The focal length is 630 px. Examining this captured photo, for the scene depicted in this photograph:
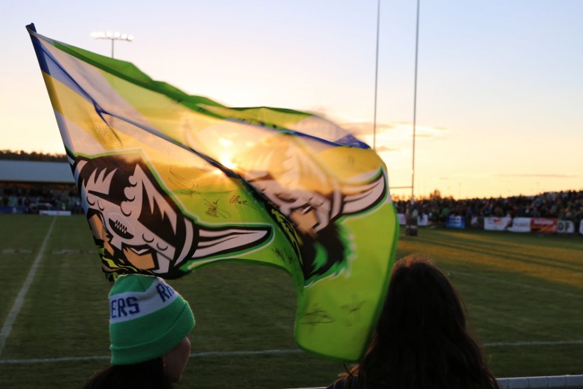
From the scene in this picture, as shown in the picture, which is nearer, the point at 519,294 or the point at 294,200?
the point at 294,200

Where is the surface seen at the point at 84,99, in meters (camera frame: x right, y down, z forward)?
(-0.83, -0.38, 2.53)

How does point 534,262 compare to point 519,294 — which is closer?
point 519,294

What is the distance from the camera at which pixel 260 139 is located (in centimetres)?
240

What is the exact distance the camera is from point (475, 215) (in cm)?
4289

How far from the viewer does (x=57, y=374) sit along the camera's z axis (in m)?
6.21

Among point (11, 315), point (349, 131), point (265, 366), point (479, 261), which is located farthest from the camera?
point (479, 261)

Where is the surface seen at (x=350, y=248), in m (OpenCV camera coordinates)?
(0.20, 0.18, 2.16)

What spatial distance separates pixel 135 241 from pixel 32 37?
92 centimetres

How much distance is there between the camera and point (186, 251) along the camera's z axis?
247cm

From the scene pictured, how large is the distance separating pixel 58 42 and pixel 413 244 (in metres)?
22.4

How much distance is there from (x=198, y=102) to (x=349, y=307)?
1008mm

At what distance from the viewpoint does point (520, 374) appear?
664 cm

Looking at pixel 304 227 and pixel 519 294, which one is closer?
pixel 304 227

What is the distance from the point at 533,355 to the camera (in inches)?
293

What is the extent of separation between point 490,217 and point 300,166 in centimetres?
3961

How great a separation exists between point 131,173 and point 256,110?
566 mm

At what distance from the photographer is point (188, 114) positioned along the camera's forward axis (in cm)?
249

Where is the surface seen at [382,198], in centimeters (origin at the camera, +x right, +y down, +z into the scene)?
(30, 1, 213)

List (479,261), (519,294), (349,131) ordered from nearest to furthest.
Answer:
(349,131), (519,294), (479,261)

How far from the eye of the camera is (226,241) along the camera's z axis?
8.20 feet

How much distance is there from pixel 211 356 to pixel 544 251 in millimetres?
18171

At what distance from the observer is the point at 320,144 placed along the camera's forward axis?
2265 millimetres
